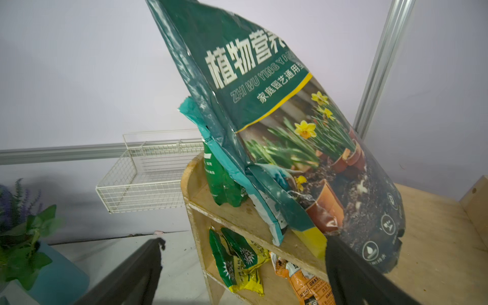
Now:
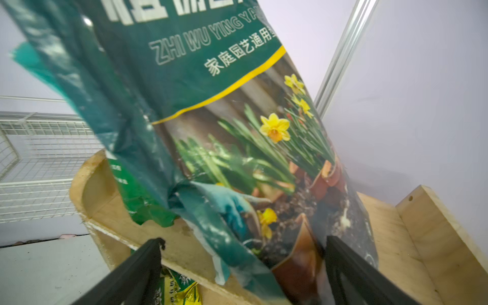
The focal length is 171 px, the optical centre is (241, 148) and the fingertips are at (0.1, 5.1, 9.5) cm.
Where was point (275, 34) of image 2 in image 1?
[304, 66]
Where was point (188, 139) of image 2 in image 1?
[251, 140]
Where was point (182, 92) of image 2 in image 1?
[246, 115]
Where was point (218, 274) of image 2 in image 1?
[275, 238]
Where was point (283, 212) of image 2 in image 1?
[310, 177]
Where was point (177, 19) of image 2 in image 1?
[241, 77]
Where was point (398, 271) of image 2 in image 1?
[452, 256]
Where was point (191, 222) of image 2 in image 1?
[256, 183]
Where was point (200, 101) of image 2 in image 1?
[256, 119]
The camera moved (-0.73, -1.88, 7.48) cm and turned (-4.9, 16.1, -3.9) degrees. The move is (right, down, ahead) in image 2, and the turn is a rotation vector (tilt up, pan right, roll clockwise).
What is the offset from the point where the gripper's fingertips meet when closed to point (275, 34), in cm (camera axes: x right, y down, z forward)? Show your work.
Match in image 1: (304, 66)
Lens distortion: small
With the camera's turn undone = (304, 66) rotated by (4.9, -16.1, 3.9) degrees = (261, 56)
Parallax in y = 56 - 34 = 22 px
Pixels from centre = 56 - 148 = -92 px
Depth = (focal length * move down - pixels from centre * move ahead) / parallax = (171 * (-1.88) - (-92) * 7.48) / 22 = (-321.48 - (-688.16)) / 22 = 366.68 / 22 = 16.7 cm
Right of the camera: about 3.4 cm
Down from the camera: about -10.4 cm
Offset = (right, down, depth) - fingertips = (3.4, -10.4, 16.7) - (0.1, 5.1, 9.5) = (3.3, -15.5, 7.2) cm
Would closing now pinch that exact spot? no
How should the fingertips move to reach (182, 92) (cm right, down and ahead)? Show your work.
Match in image 1: (246, 115)
Lens distortion: small, but non-square pixels can throw off triangulation
Depth: about 10.0 cm
Right of the camera: about -3.4 cm
Down from the camera: about -3.0 cm
Offset = (right, down, depth) - fingertips = (-3.4, -3.0, 10.0) - (0.1, 5.1, 9.5) = (-3.5, -8.1, 0.5) cm
Would closing now pinch that exact spot? no
